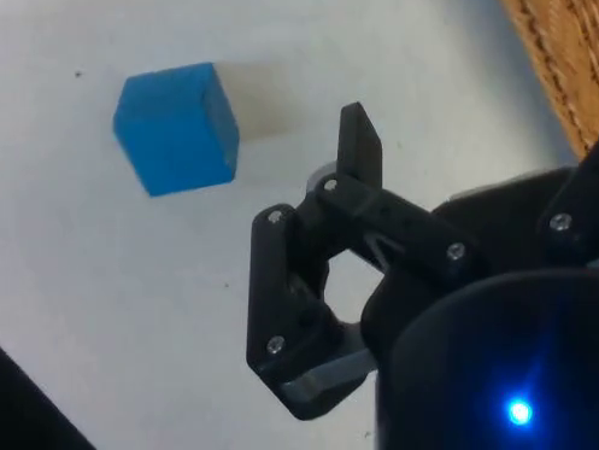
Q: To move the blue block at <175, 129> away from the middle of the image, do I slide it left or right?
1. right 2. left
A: 2. left
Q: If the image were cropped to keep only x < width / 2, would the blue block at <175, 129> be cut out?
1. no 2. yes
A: 1. no
